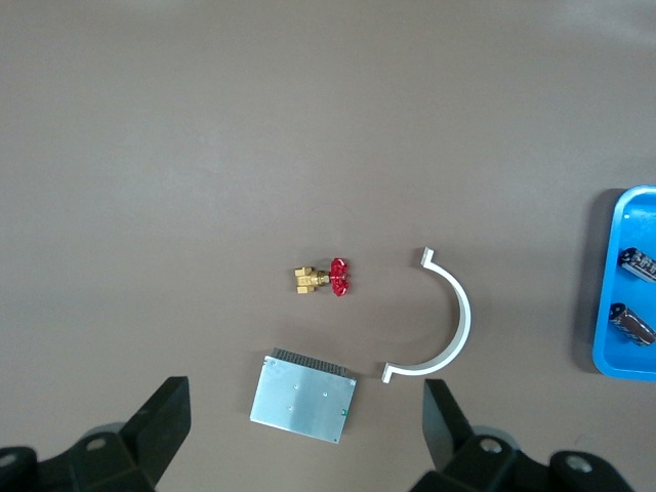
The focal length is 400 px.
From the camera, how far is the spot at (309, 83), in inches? around 21.5 in
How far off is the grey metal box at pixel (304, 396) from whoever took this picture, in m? around 0.548 m
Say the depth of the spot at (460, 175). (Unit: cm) around 55.1 cm
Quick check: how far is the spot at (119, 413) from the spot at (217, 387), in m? around 0.159 m
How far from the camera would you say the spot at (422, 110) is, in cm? around 54.5 cm
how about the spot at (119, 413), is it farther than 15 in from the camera yes
